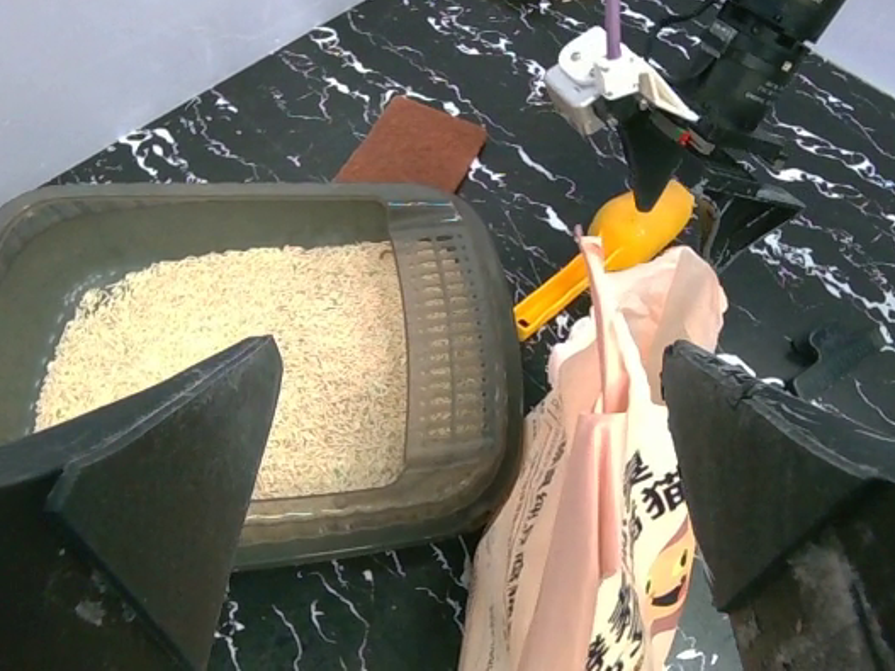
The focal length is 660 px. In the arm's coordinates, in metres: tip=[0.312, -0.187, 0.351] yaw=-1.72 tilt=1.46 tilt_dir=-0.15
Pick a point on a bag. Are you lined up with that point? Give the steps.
Bag: at (586, 551)
Going straight down, the gripper lands at: (445, 588)
Error right in the picture ~ 0.038 m
Error up in the picture ~ -0.029 m, ignoring height (the point only appears above the landing spot because of the viewpoint)
Picture right, in the arm's axes = (cos(yaw), sin(yaw)) = (cos(-1.72), sin(-1.72)) = (-0.149, -0.989)
Picture up, in the arm's axes = (-sin(yaw), cos(yaw)) = (0.989, -0.149)
Move = error right * picture right + error up * picture up = 0.038 * (-0.149, -0.989) + (-0.029) * (0.989, -0.149) = (-0.034, -0.033) m
New position = tip + move = (0.312, -0.187) + (-0.034, -0.033) = (0.278, -0.220) m
Length of the move = sqrt((-0.034)**2 + (-0.033)**2) = 0.047 m
Lined up (within 0.02 m)? 0.047 >= 0.02, so no
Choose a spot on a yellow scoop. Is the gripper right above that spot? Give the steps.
Yellow scoop: at (632, 233)
Going straight down, the gripper lands at: (445, 588)
Error right in the picture ~ 0.145 m
Error up in the picture ~ 0.262 m
Picture right, in the arm's axes = (cos(yaw), sin(yaw)) = (cos(-1.72), sin(-1.72)) = (-0.149, -0.989)
Picture up, in the arm's axes = (-sin(yaw), cos(yaw)) = (0.989, -0.149)
Move = error right * picture right + error up * picture up = 0.145 * (-0.149, -0.989) + 0.262 * (0.989, -0.149) = (0.238, -0.182) m
New position = tip + move = (0.312, -0.187) + (0.238, -0.182) = (0.550, -0.369) m
Length of the move = sqrt(0.238**2 + (-0.182)**2) = 0.300 m
Lined up (within 0.02 m)? 0.300 >= 0.02, so no
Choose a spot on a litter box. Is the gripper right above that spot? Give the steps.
Litter box: at (61, 242)
Going straight down, the gripper lands at: (445, 588)
Error right in the picture ~ -0.280 m
Error up in the picture ~ 0.205 m
Picture right, in the arm's axes = (cos(yaw), sin(yaw)) = (cos(-1.72), sin(-1.72)) = (-0.149, -0.989)
Picture up, in the arm's axes = (-sin(yaw), cos(yaw)) = (0.989, -0.149)
Move = error right * picture right + error up * picture up = -0.280 * (-0.149, -0.989) + 0.205 * (0.989, -0.149) = (0.244, 0.246) m
New position = tip + move = (0.312, -0.187) + (0.244, 0.246) = (0.556, 0.059) m
Length of the move = sqrt(0.244**2 + 0.246**2) = 0.346 m
Lined up (within 0.02 m)? 0.346 >= 0.02, so no
